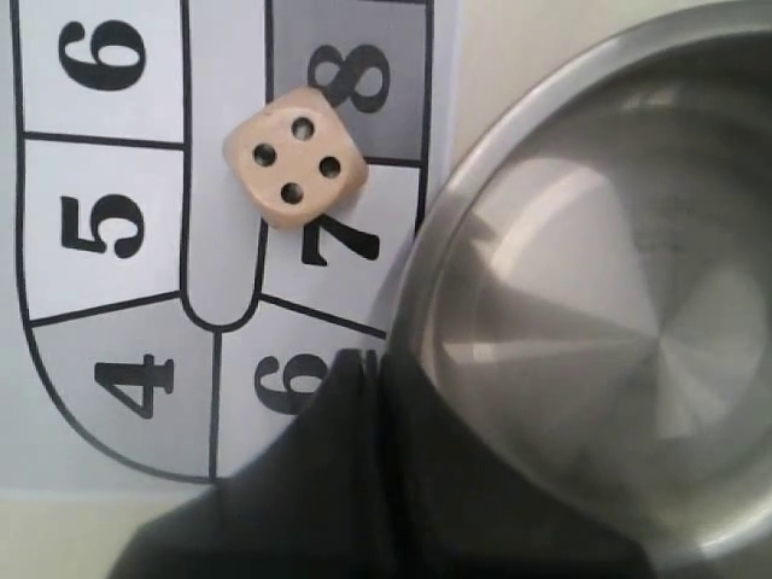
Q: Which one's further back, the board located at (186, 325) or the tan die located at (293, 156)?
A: The board, it's more distant.
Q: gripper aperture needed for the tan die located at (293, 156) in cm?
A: My estimate is 2.8cm.
